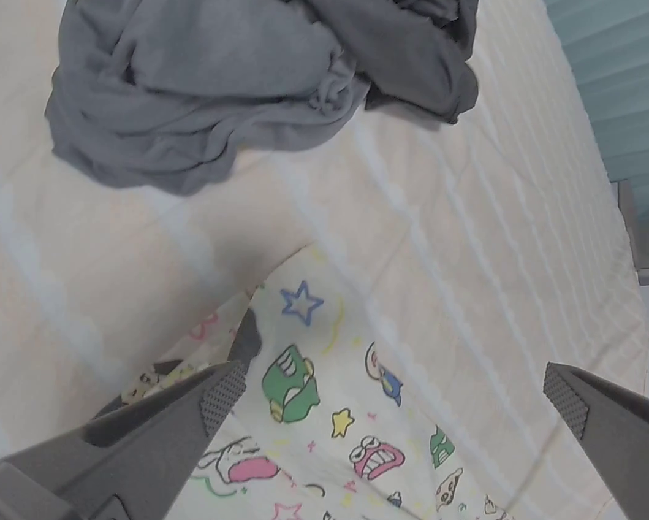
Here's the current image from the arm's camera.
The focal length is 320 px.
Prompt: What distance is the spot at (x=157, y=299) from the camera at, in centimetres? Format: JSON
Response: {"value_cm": 17.3}

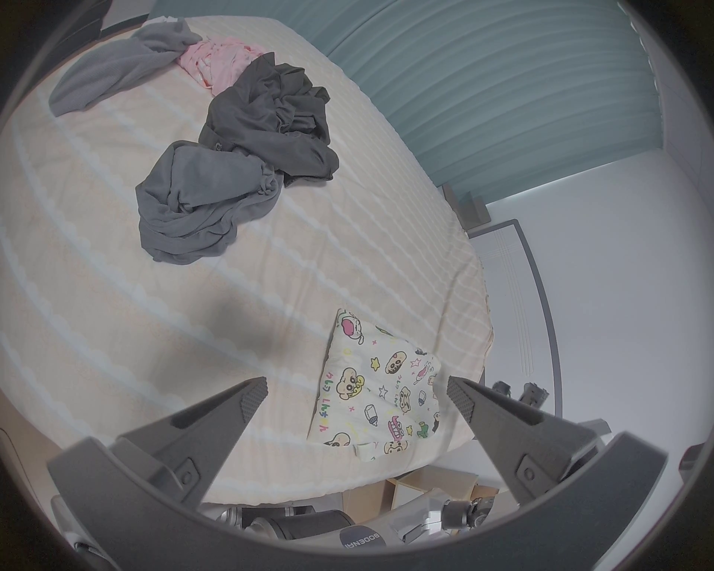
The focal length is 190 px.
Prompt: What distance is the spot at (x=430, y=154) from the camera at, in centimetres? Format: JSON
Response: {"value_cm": 126.0}

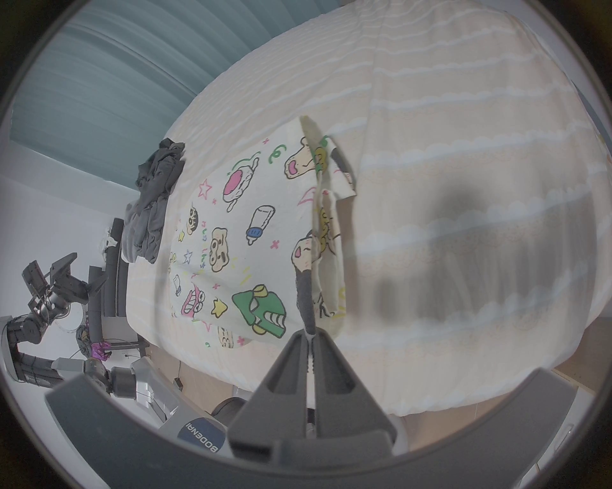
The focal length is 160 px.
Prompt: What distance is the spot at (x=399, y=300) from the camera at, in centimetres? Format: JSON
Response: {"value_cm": 11.9}

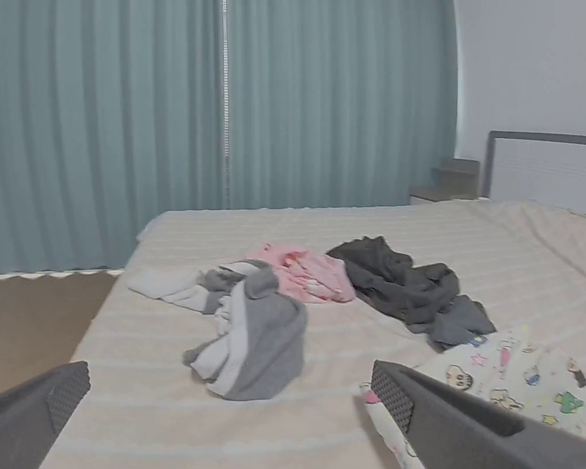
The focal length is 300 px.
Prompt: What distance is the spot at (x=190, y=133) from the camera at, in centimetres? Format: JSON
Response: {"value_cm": 149.3}

